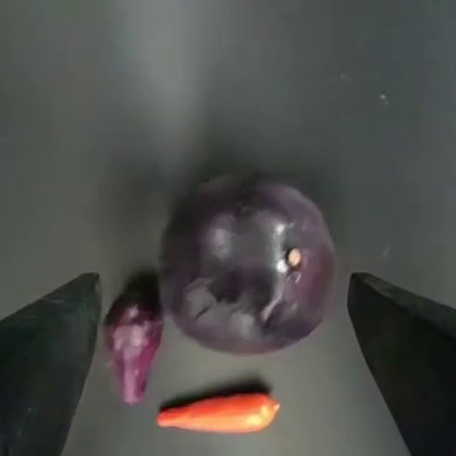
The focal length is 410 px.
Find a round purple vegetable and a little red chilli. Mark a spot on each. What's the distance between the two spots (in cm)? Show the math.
Round purple vegetable: pixel (248, 264), depth ≈ 13.3 cm
Little red chilli: pixel (219, 412), depth ≈ 19.0 cm
Gap across the image ≈ 7.5 cm
Depth gap = 19.0 − 13.3 = 5.7 cm
Distance = √(gap across the image² + depth gap²) = √(7.5² + 5.7²) = 9.4 cm
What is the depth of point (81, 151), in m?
0.18
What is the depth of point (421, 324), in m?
0.08
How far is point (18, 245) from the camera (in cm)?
19.2
